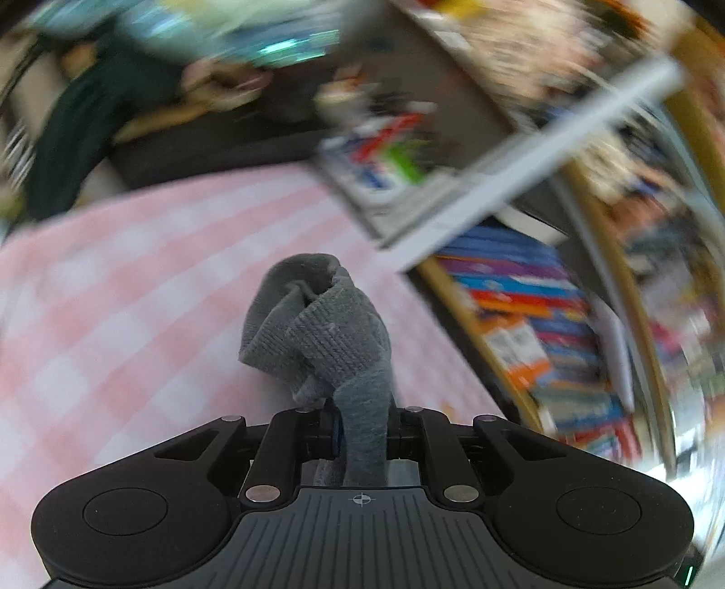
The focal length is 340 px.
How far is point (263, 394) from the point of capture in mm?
219

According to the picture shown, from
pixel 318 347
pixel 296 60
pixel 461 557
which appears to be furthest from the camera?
pixel 296 60

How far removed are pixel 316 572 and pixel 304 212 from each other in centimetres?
39.0

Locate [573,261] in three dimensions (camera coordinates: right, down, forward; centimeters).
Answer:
(41.0, -10.1, 56.6)

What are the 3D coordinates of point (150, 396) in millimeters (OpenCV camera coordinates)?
(-117, 46, 156)

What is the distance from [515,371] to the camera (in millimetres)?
571

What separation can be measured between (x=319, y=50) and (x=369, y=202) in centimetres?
28.4

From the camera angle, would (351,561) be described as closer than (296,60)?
Yes

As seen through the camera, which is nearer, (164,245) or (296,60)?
(164,245)

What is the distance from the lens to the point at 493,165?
1.484ft

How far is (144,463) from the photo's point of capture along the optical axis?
0.199 feet

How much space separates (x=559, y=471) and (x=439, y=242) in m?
0.449

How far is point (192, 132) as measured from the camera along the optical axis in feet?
0.848

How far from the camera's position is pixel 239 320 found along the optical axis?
23.7cm

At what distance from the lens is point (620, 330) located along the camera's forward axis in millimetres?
442

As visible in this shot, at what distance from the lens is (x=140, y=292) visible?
0.180 m

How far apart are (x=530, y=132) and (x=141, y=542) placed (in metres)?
0.561

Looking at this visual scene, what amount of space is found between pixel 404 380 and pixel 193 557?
1.121ft

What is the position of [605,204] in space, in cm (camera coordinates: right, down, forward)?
(40.2, -18.1, 43.6)

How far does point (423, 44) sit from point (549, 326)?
66.0 centimetres

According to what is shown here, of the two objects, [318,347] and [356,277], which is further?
[356,277]

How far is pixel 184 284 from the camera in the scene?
0.211m

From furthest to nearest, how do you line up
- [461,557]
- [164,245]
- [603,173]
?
[603,173], [164,245], [461,557]
